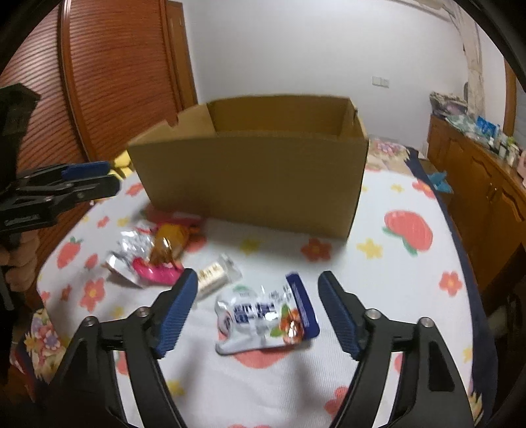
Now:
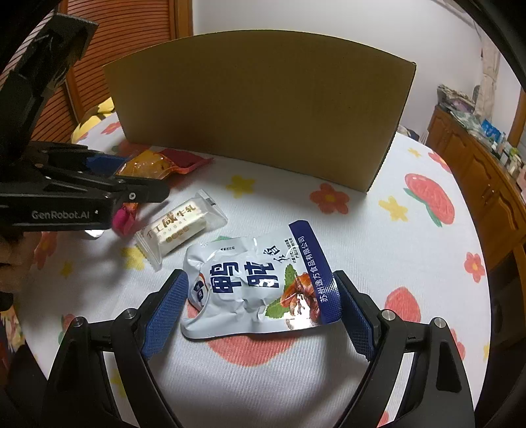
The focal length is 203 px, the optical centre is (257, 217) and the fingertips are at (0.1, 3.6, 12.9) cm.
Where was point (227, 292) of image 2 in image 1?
[245, 322]
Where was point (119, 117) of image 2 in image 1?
[144, 185]
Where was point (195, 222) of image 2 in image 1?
[219, 277]
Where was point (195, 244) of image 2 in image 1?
[221, 292]
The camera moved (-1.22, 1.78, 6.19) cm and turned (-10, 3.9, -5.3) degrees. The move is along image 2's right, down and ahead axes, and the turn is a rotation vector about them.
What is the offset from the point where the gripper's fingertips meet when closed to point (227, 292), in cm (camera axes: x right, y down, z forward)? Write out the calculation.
Same point in image 1: (245, 322)
Lens distortion: too large to triangulate
Depth ≈ 9.6 cm
Right of the camera ≈ -1.5 cm
Down from the camera ≈ 3.7 cm
From the fingertips = (right, down, depth) - fingertips = (-1.5, 3.7, 9.6) - (0.1, 3.6, 12.9) = (-1.6, 0.1, -3.3) cm
Between the fingers? maybe
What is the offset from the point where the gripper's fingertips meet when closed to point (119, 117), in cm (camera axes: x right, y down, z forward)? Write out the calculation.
Same point in image 1: (144, 185)
Lens distortion: too large to triangulate
Depth ≈ 19.4 cm
Right of the camera ≈ -17.9 cm
Down from the camera ≈ -13.0 cm
From the fingertips = (right, down, depth) - fingertips = (-17.9, -13.0, 19.4) - (0.1, 3.6, 12.9) = (-18.0, -16.6, 6.5) cm
Between the fingers? no
